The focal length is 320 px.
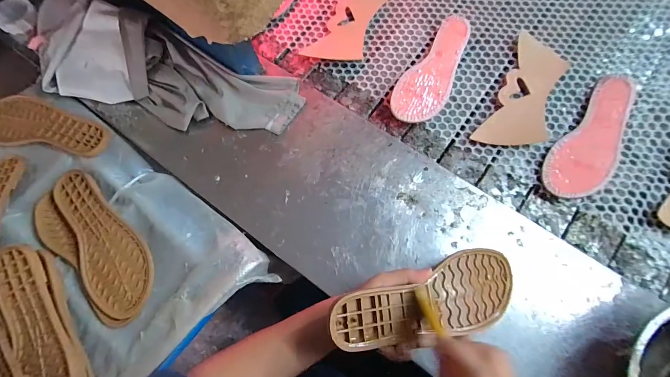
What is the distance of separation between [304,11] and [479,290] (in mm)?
547

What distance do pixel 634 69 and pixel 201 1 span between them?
66.3 cm

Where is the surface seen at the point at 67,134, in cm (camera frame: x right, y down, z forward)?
(-41.9, -8.4, 49.5)

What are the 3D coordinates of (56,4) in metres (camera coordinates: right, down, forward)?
(-0.440, -0.290, 0.499)

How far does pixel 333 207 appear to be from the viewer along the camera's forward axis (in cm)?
44.2

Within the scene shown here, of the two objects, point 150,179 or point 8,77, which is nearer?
point 150,179

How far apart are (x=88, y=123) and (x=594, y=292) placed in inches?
29.45

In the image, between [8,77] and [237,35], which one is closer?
[237,35]

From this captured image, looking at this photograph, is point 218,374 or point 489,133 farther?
point 489,133

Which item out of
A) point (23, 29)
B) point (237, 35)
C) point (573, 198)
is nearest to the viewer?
point (237, 35)

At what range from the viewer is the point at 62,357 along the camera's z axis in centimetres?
35.7

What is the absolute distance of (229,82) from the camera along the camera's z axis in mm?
488

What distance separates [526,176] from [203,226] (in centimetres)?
47.2

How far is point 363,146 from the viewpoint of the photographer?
46.5 centimetres

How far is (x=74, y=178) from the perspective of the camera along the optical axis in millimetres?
475

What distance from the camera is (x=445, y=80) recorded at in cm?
52.2

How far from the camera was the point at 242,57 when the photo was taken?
0.476 metres

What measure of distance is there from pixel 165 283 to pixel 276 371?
0.190 m

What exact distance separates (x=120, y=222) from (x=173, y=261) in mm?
94

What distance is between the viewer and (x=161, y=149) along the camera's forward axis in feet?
1.600

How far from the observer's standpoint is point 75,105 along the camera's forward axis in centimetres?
51.3

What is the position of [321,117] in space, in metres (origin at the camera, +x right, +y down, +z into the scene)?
(-0.021, -0.109, 0.485)

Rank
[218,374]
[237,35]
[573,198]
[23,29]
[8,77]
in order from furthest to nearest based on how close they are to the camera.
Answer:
[8,77]
[23,29]
[573,198]
[237,35]
[218,374]
